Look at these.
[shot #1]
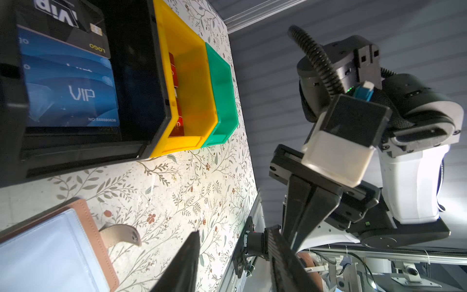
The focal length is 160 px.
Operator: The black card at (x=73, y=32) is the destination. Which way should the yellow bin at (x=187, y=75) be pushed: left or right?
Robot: left
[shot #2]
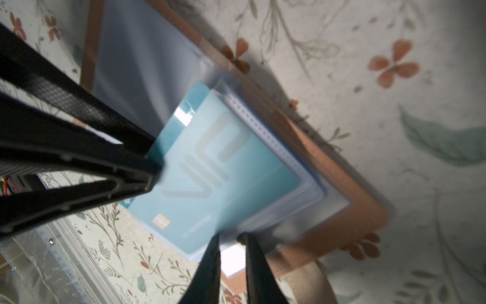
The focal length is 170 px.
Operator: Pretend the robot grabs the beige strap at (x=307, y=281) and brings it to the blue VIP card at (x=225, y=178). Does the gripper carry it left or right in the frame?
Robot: left
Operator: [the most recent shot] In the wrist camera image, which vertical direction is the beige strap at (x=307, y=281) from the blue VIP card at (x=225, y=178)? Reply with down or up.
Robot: down
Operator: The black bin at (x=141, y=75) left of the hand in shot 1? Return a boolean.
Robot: true
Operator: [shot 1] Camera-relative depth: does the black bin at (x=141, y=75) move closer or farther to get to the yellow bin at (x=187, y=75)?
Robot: farther
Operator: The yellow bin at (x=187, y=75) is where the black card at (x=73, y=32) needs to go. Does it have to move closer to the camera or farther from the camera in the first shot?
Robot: farther
